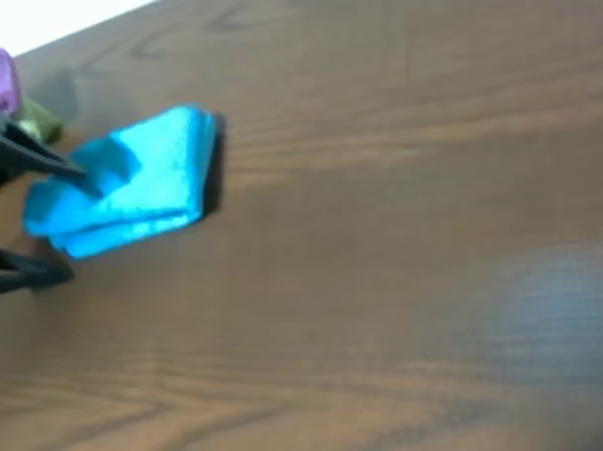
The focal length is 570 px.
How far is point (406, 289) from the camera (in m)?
0.329
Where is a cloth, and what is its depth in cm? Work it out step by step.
Pixel: (145, 162)
Edges: (27, 226), (212, 154)
Size in the image = √((212 - 27)² + (226 - 154)²) = 199 px
Actual size ≈ 16.8 cm
Depth = focal length · actual size / size in the image = 570 · 16.8 / 199 = 48.1 cm
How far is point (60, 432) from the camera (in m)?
0.389
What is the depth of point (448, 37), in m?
0.424
